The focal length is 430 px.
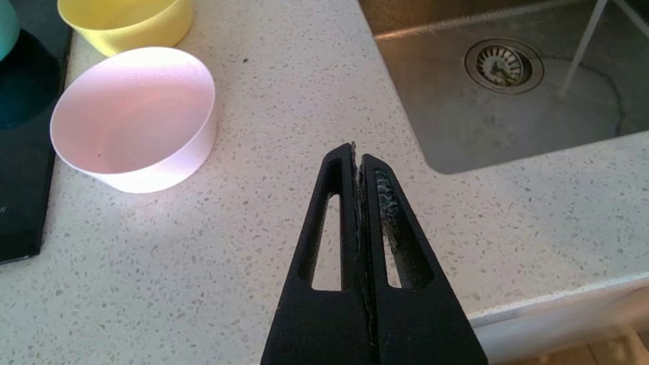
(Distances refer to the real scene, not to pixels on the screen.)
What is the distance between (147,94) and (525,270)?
0.33 meters

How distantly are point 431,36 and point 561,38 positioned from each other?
0.641ft

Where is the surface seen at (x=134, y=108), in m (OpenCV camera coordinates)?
(-0.166, -0.065, 0.374)

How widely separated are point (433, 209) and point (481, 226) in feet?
0.11

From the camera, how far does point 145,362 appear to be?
26.5 cm

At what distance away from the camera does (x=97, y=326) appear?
0.912ft

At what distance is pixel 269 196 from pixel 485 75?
1.472ft

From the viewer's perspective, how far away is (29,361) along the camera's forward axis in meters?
0.27

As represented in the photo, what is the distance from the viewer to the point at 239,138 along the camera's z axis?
0.36 meters

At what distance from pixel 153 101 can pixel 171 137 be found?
0.130 ft

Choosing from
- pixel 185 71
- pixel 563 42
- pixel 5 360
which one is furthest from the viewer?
pixel 563 42

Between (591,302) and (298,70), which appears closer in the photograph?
(591,302)

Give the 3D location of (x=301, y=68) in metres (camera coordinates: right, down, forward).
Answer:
(-0.021, -0.105, 0.399)

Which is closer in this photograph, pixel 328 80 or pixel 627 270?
pixel 627 270

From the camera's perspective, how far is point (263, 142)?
14.12 inches

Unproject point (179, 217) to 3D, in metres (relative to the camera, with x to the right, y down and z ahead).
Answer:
(-0.109, 0.026, 0.323)

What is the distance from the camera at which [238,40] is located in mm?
421

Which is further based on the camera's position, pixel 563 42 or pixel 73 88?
pixel 563 42

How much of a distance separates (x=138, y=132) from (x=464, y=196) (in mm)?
272

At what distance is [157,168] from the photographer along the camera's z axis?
1.008 ft

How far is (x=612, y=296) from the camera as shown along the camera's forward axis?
305 mm

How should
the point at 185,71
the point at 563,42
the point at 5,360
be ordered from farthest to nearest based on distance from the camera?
the point at 563,42
the point at 185,71
the point at 5,360

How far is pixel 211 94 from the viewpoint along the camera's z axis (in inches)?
13.11
